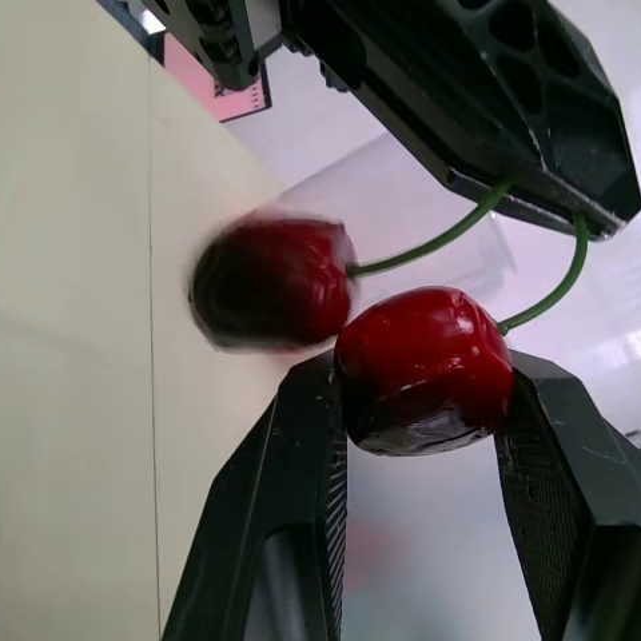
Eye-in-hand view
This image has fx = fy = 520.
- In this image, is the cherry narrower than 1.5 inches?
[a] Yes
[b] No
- a
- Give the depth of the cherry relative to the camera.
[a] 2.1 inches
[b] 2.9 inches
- b
